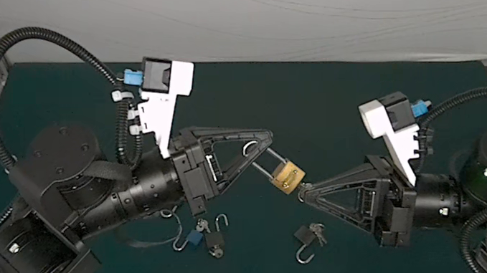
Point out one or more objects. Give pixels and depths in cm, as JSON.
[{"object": "dark padlock", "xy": [216, 248], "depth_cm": 94.2}]
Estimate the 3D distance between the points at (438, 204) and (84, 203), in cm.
35.0
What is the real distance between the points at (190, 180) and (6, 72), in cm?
94.9
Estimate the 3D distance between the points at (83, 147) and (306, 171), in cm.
23.8
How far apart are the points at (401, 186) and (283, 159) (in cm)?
12.1
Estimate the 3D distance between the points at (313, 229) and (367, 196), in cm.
43.2
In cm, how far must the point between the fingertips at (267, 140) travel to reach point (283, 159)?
3.0
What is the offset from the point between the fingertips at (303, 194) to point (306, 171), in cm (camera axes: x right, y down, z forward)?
0.1, -2.6, -1.5
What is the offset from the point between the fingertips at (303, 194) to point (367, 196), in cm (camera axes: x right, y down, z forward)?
6.5, 0.0, -1.4
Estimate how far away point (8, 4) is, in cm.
115.2
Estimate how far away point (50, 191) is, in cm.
40.4
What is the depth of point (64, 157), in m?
0.417
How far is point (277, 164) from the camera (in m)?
0.545
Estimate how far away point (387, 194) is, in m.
0.537
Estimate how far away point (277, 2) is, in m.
1.153
